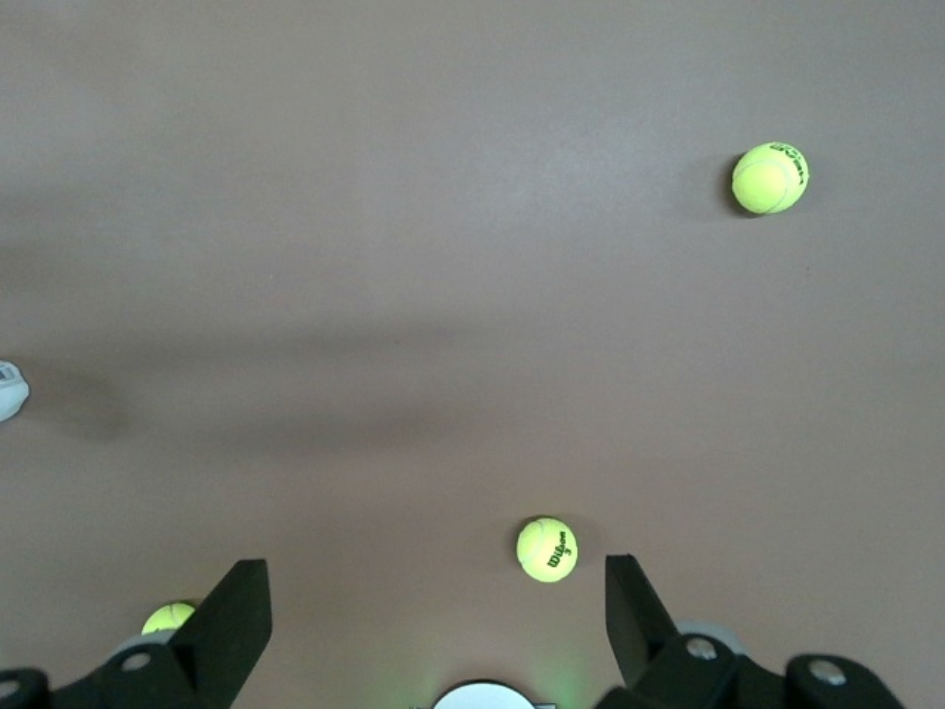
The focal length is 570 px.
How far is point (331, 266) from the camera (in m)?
0.62
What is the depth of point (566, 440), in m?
0.65
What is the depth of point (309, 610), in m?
0.71
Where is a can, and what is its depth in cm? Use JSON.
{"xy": [8, 390], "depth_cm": 62.1}
